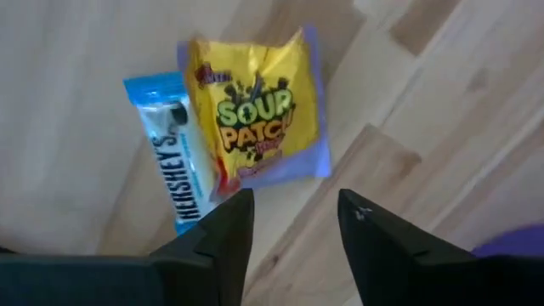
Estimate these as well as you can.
* **axial distance tip to the yellow candy packet at (250, 84) (mm):** 22
* **end effector lateral offset to the yellow candy packet at (250, 84) (mm):** 20 left
* **tool-frame up/down offset to the yellow candy packet at (250, 84) (mm):** 44 up
